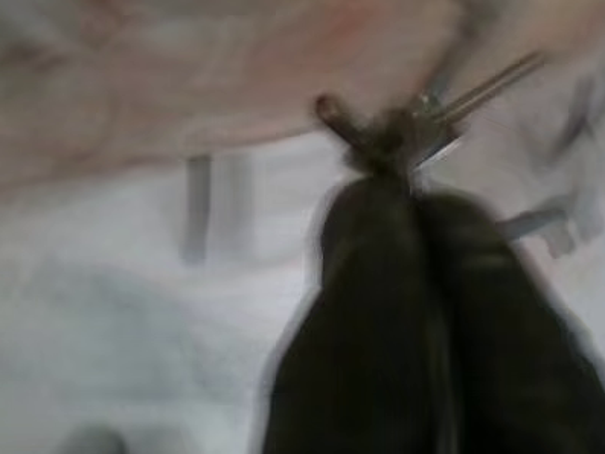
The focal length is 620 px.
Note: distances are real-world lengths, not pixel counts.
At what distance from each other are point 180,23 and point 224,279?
0.463m

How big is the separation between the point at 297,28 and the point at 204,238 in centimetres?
42.5

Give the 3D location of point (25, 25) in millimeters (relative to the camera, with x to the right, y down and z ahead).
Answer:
(-103, -76, 235)

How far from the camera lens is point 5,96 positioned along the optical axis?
0.942 ft

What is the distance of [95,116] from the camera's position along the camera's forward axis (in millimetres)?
344

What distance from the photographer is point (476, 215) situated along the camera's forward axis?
0.079 metres

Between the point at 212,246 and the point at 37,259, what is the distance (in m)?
0.178

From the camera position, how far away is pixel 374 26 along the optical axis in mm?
336

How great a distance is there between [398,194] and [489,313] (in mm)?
26

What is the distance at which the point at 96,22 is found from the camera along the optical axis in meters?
0.247

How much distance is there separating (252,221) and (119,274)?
0.497ft

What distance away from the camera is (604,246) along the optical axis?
0.800 meters

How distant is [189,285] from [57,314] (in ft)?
0.440

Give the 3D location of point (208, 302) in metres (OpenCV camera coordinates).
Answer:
(-0.103, 0.081, 0.700)

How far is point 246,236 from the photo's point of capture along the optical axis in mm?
715

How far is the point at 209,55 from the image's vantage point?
31.1 cm

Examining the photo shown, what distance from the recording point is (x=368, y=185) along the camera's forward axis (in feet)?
0.295

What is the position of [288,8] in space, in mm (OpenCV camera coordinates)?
(-7, -103, 285)
